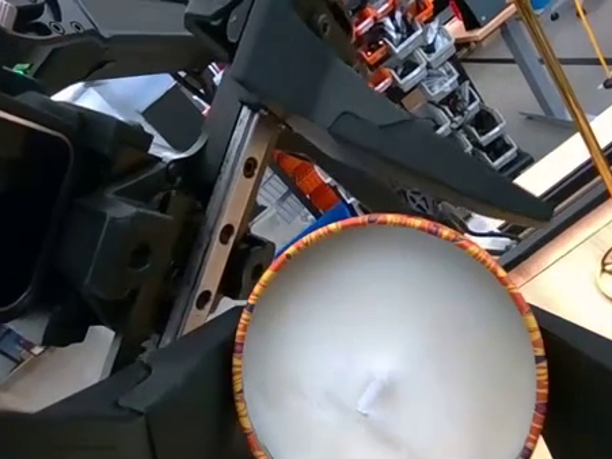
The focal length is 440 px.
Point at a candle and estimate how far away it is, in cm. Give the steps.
Location: (386, 380)
Endpoints: (243, 353), (532, 353)
Size in pixels = 532 − 243 = 289 px
True size ≈ 5.3 cm
Depth = focal length × true size ÷ size in pixels = 440 × 5.3 ÷ 289 = 8.1 cm
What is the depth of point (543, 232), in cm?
56.9
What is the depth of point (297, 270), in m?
0.082
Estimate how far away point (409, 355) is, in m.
0.083
